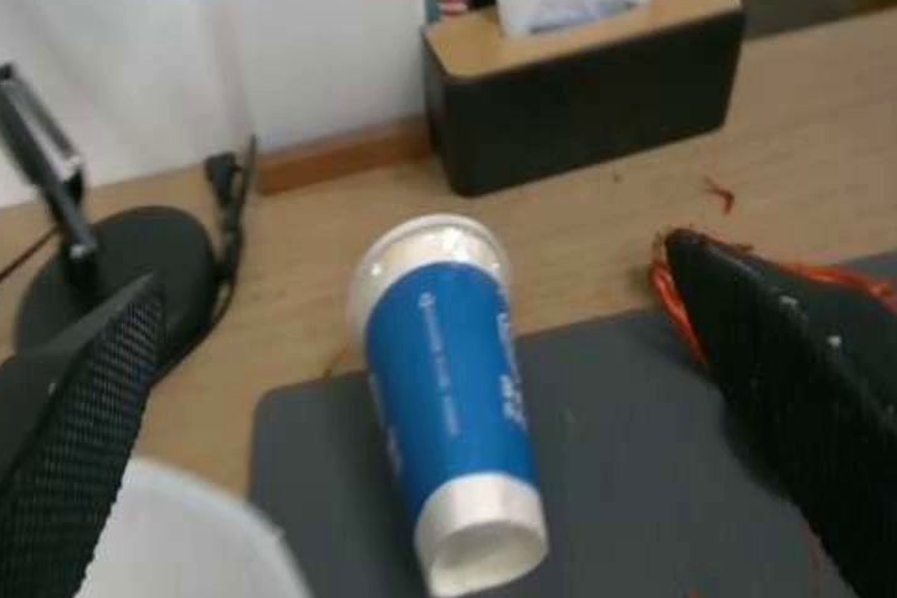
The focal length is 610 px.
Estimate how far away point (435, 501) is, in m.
0.25
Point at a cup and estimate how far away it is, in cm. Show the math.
Pixel: (450, 399)
Endpoints: (377, 416), (522, 394)
Size in pixels = √((522 − 377)² + (416 − 394)²) = 147 px
Real size ≈ 6.8 cm
Depth = focal length × real size / size in pixels = 610 × 6.8 / 147 = 28.2 cm
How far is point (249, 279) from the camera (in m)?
0.46
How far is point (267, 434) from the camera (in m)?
0.36
